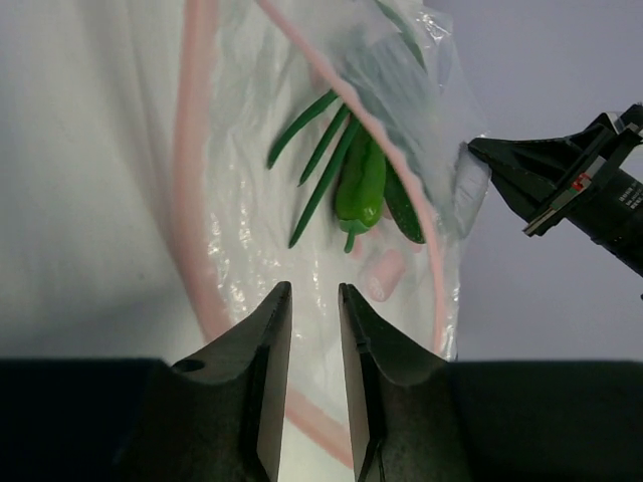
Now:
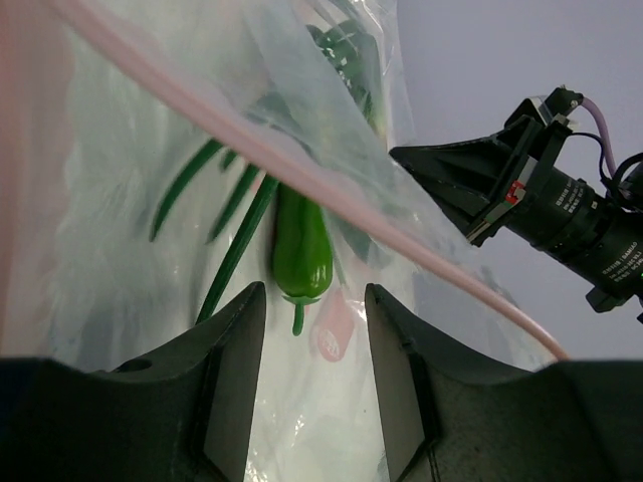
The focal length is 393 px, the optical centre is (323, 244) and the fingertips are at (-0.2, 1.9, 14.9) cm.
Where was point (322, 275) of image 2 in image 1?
[375, 215]
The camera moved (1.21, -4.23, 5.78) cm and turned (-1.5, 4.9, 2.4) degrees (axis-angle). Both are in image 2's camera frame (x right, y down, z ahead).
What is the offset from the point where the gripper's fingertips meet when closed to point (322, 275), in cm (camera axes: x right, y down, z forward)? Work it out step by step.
Same point in image 1: (375, 215)
Lens distortion: small
Without the rotation = (375, 215) rotated by (1.5, -4.9, -2.4) degrees = (340, 203)
Disparity in y = 203 - 275 = -72 px
Pixels from centre = 203 - 244 = -41 px
Depth = (focal length * move down - pixels from centre * move ahead) / disparity = (393 * (-4.23) - (-41) * 5.78) / (-72) = (-1662.39 - (-236.98)) / (-72) = -1425.41 / (-72) = 19.8 cm
Right of the camera = (x - centre x) * depth / focal length = (322 - 323) * 19.8 / 393 = -0.1 cm
Down from the camera = (y - centre y) * depth / focal length = (275 - 244) * 19.8 / 393 = 1.6 cm
Offset = (right, down, depth) - fingertips = (-0.1, 1.6, 19.8) - (-0.2, 1.9, 14.9) = (0.1, -0.3, 4.9) cm
Would the fingertips close on that exact spot? no
